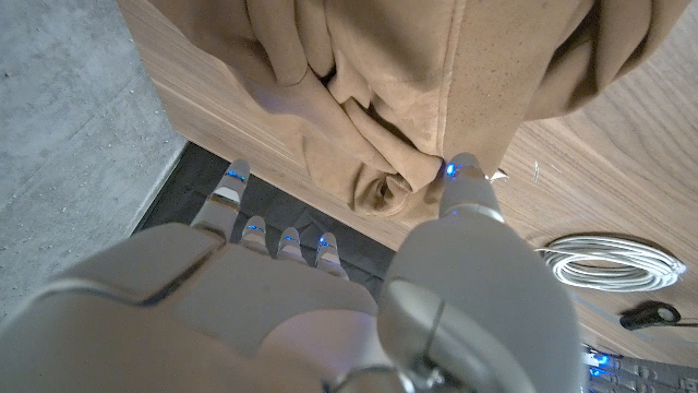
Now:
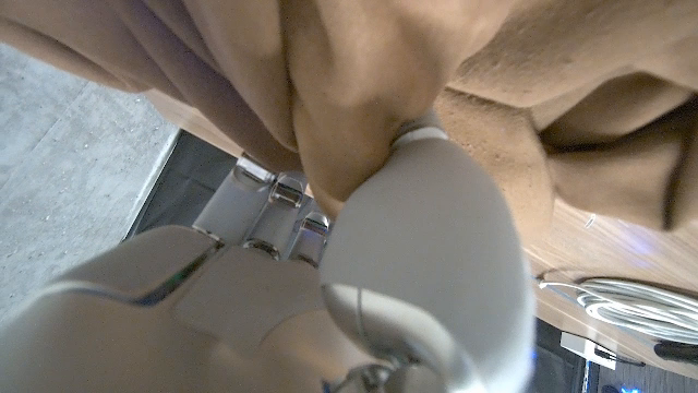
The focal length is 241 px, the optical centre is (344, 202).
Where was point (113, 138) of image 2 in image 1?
[132, 142]
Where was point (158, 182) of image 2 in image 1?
[159, 196]
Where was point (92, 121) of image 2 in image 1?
[119, 124]
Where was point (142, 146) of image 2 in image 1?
[152, 156]
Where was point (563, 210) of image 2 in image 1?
[515, 166]
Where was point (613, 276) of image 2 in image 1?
[567, 234]
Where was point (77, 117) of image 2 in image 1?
[109, 117]
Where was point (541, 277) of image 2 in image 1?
hidden
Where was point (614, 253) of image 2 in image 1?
[560, 205]
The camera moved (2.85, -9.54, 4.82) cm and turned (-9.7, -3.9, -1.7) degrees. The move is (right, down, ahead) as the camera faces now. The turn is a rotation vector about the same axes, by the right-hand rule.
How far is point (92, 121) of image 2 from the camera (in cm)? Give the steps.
In image 1: (119, 124)
Lens distortion: small
With the camera's turn undone = (119, 124) rotated by (9.7, 3.9, 1.7) degrees = (136, 76)
Parallax in y = 76 - 121 = -45 px
Pixels from centre = 76 - 202 = -126 px
Depth = (focal length * move down - pixels from centre * move ahead) / parallax = (241 * (-9.54) - (-126) * 4.82) / (-45) = (-2299.14 - (-607.32)) / (-45) = -1691.82 / (-45) = 37.6 cm
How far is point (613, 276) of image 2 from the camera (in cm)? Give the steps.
In image 1: (567, 234)
Lens distortion: small
With the camera's turn undone = (567, 234) rotated by (9.7, 3.9, 1.7) degrees = (596, 201)
Parallax in y = 201 - 276 = -75 px
Pixels from centre = 201 - 202 = -1 px
Depth = (focal length * move down - pixels from centre * move ahead) / parallax = (241 * (-9.54) - (-1) * 4.82) / (-75) = (-2299.14 - (-4.82)) / (-75) = -2294.32 / (-75) = 30.6 cm
